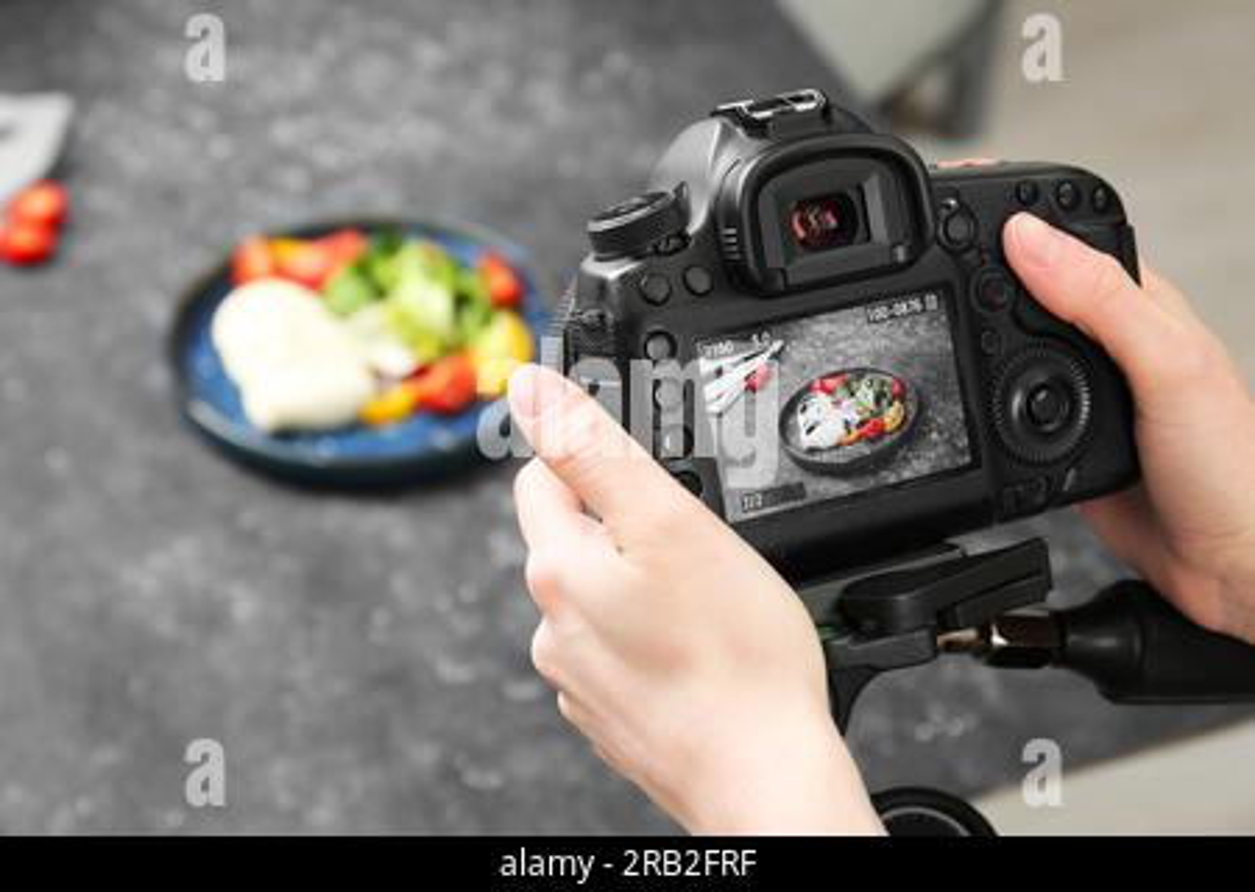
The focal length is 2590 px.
Q1. Let's figure out how wide the black dslr camera is. Use a full sentence.
A1. The black dslr camera is approximately 148 millimeters in width.

Q2. 60 millimeters: is the camera rear dial at <1041, 402> wider than that?
A2. No

Q3. Give me the depth of the camera rear dial at <1041, 402>. Use a full sentence.
A3. Relative to the camera, the camera rear dial at <1041, 402> sits at a depth of 710 millimeters.

Q4. distance camera the black dslr camera
Use a full sentence.
A4. From where the picture was taken, the black dslr camera is about 683 millimeters away.

